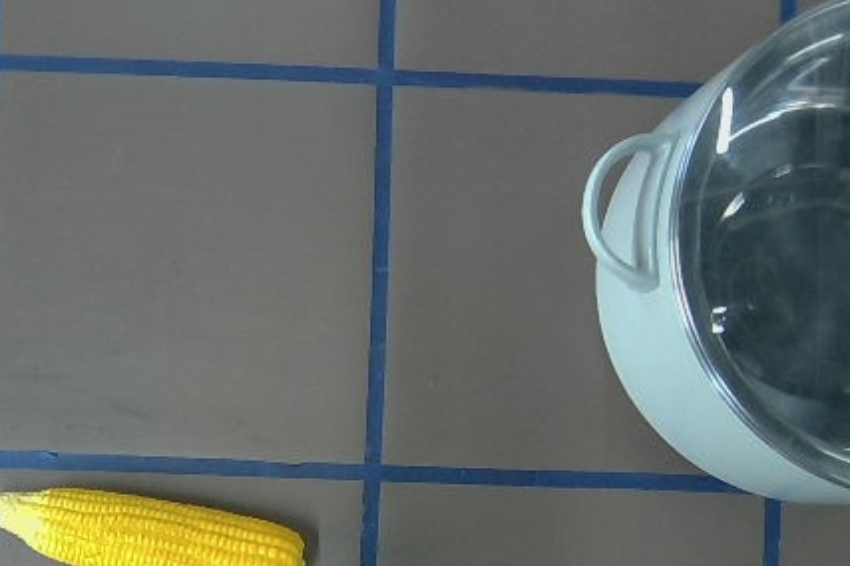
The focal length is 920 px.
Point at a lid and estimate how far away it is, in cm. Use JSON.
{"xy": [829, 254], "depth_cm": 50.2}
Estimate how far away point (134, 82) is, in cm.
55.6
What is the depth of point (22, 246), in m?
0.552
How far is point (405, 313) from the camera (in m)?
0.553
